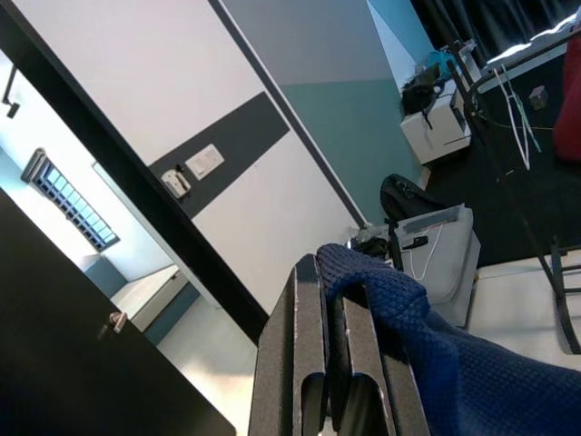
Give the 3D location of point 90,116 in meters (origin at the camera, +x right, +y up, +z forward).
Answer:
(-0.576, 0.285, 1.039)

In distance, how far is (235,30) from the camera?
1.48 m

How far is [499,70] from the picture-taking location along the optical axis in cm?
93.1

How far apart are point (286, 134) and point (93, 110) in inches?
29.24

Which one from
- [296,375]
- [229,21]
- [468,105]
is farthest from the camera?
[229,21]

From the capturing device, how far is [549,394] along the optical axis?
0.09 m

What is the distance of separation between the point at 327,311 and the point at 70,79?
3.920ft

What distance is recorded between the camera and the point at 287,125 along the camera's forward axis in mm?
1566

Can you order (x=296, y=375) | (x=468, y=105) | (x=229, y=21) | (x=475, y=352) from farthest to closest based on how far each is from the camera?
(x=229, y=21) > (x=468, y=105) > (x=475, y=352) > (x=296, y=375)

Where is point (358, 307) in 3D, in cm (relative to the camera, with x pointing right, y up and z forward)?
(1.4, -1.9, 7.7)

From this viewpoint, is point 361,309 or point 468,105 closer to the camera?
point 361,309

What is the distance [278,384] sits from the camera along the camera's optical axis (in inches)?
2.58

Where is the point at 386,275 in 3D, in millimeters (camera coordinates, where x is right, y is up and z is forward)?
(21, -13, 82)

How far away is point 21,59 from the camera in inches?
40.11

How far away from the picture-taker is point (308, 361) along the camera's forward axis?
0.07 meters

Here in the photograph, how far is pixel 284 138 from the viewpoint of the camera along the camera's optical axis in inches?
60.43

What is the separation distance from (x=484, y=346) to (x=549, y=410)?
0.02 m

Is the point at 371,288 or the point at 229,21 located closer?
the point at 371,288

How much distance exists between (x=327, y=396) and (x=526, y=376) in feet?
0.20

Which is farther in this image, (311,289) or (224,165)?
(224,165)

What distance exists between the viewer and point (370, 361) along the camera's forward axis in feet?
0.22

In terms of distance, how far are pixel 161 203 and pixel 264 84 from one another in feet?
2.33

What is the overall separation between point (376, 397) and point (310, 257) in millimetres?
35
